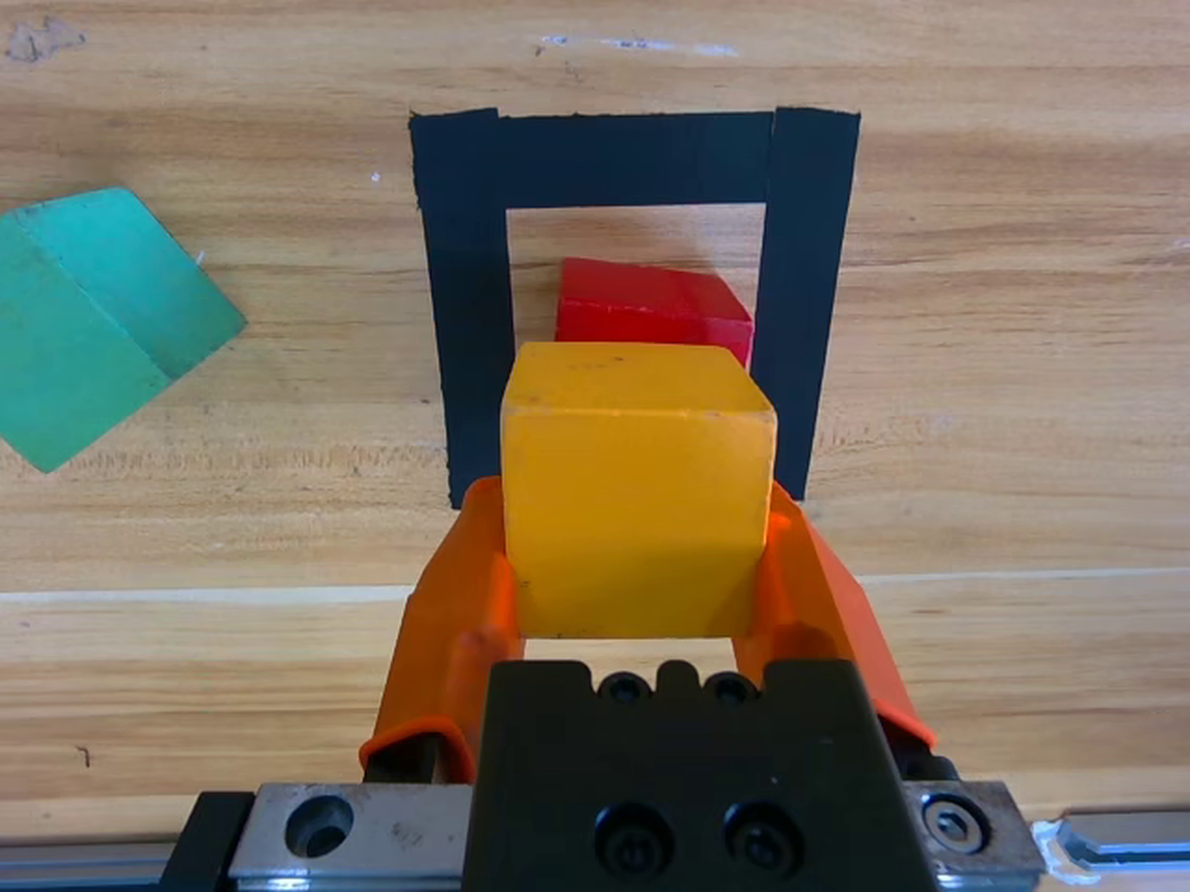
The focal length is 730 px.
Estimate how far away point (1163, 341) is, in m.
0.19
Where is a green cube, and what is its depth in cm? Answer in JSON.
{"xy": [93, 342], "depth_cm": 14.4}
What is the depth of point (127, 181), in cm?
16.8
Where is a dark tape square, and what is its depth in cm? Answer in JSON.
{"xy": [467, 279], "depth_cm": 18.1}
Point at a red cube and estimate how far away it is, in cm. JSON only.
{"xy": [651, 307], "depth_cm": 14.8}
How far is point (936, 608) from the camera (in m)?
0.23
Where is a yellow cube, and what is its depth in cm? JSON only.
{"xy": [636, 484], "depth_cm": 11.5}
